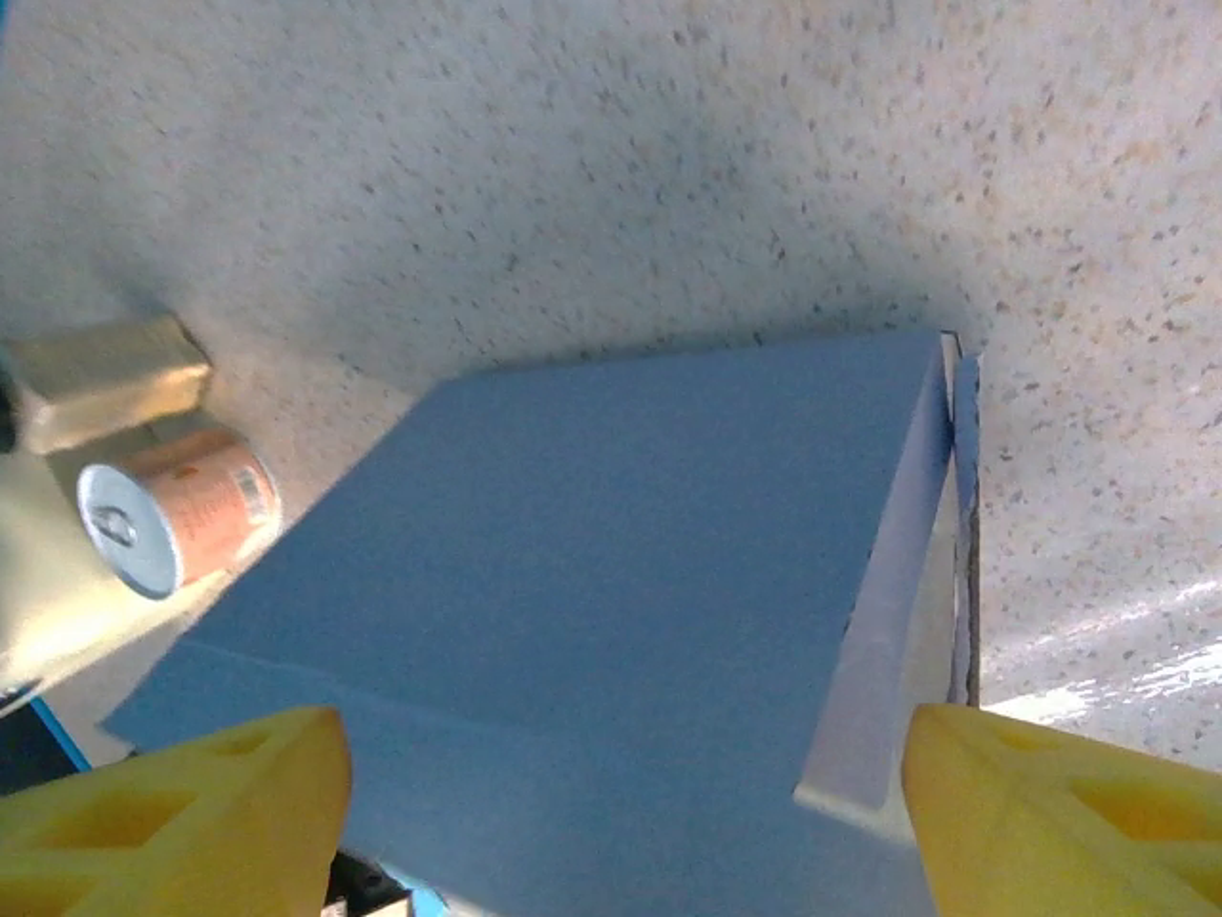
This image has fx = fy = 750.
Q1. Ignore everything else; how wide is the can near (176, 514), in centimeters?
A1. 6.7

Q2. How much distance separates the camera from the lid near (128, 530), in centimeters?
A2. 37.2

